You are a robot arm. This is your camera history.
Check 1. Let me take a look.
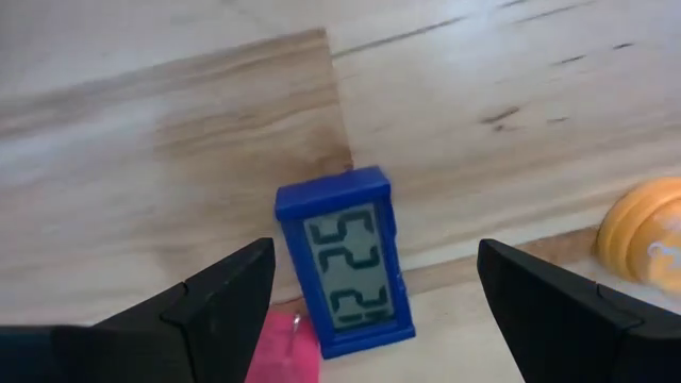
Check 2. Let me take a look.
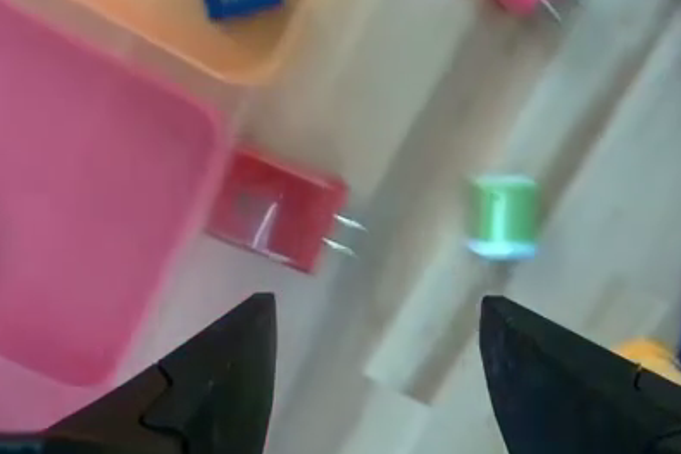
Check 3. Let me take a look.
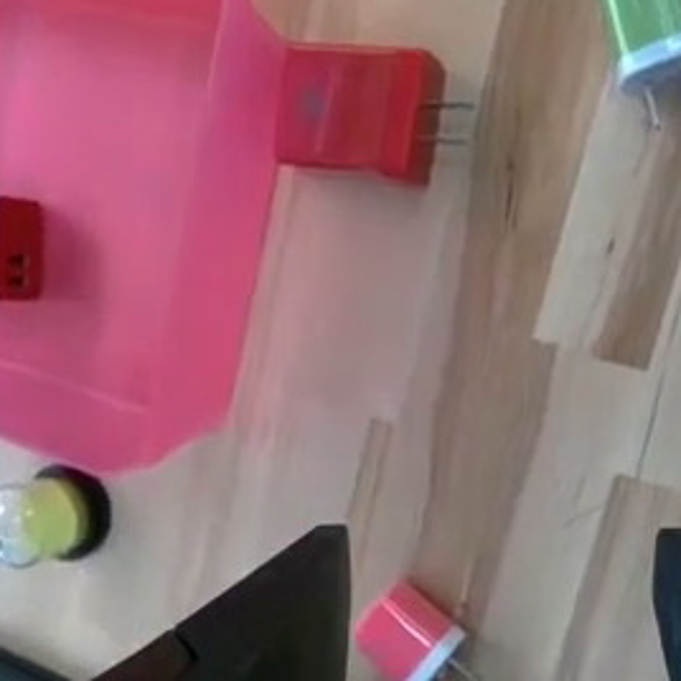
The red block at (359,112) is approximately 0.045 m in width.
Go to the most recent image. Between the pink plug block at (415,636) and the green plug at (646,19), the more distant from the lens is the pink plug block.
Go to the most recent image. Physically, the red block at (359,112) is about 0.070 m in length.
